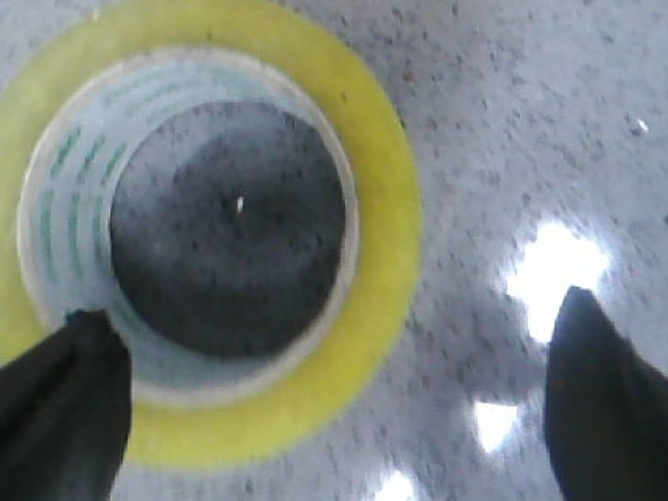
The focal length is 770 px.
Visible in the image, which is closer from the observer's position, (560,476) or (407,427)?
(560,476)

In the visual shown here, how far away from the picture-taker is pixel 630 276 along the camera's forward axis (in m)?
0.218

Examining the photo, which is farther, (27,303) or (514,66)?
(514,66)

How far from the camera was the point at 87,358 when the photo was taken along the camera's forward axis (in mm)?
95

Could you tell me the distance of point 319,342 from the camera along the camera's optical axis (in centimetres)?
18.0

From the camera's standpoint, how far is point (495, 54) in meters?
0.222

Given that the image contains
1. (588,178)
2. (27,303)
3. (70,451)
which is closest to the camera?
(70,451)

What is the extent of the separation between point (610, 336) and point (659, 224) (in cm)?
13.2

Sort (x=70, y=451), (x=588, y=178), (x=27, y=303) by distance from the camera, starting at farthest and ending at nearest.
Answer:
(x=588, y=178), (x=27, y=303), (x=70, y=451)

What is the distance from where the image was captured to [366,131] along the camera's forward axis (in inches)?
7.05

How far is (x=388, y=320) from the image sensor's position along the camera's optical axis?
0.179 meters

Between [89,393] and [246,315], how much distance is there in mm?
138

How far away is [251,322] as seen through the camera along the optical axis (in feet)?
0.757

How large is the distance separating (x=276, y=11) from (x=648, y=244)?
0.401 feet

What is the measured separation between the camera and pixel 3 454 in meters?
0.079

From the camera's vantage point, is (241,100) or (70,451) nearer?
(70,451)

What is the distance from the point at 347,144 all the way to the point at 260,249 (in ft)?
0.203

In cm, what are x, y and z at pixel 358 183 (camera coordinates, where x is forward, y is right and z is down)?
(17.9, 0.6, -1.6)

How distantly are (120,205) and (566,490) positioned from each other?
170 millimetres

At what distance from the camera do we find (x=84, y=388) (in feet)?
0.300

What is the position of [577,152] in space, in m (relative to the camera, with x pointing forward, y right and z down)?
(0.220, 0.070, -0.028)

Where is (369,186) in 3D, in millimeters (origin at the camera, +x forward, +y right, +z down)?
(179, 8, -15)

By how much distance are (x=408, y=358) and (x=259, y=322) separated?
0.045 meters
